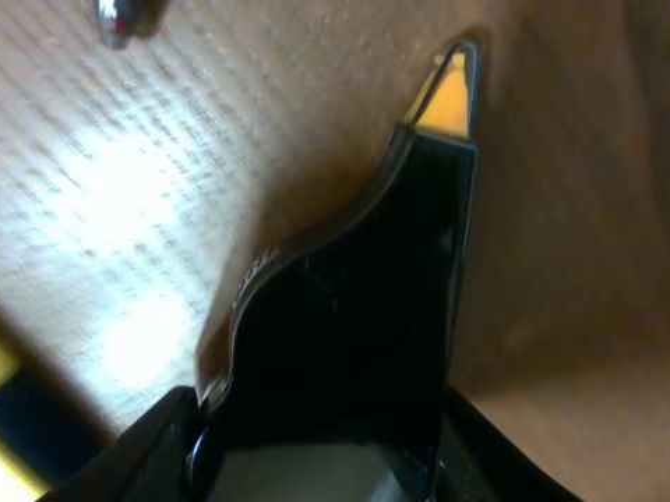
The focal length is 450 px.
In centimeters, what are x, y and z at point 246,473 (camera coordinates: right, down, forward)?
(-1.6, 3.9, 7.9)

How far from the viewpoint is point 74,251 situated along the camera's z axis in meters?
0.086

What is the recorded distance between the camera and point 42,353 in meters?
0.095

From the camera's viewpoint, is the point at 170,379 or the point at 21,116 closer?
the point at 21,116

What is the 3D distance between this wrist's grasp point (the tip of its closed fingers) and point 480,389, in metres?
0.039

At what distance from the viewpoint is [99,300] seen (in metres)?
0.090

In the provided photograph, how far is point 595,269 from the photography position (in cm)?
9.0

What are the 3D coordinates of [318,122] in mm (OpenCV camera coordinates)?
(-3, -22, 78)

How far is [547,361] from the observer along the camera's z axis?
0.323 ft

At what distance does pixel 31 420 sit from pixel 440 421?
0.083 metres

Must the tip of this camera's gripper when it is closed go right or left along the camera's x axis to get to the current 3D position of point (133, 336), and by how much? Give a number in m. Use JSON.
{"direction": "left", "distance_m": 0.036}

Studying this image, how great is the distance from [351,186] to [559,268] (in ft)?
0.144

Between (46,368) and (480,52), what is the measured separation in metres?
0.107

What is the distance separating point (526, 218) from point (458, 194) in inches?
0.85

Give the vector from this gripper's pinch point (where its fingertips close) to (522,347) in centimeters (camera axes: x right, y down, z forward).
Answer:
(4.6, -1.4, 0.2)

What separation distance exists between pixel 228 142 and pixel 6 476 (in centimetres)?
8.1

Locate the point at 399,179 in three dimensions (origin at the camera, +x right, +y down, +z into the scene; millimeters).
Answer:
(10, -11, 71)

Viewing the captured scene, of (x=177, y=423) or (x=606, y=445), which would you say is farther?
(x=606, y=445)

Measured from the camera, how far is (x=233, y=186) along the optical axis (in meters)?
0.082

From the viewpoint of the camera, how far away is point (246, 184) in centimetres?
8.2

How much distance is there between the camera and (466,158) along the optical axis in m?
0.071

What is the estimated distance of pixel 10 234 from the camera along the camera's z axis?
8.4cm

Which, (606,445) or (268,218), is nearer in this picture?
(268,218)

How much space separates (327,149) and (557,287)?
53mm
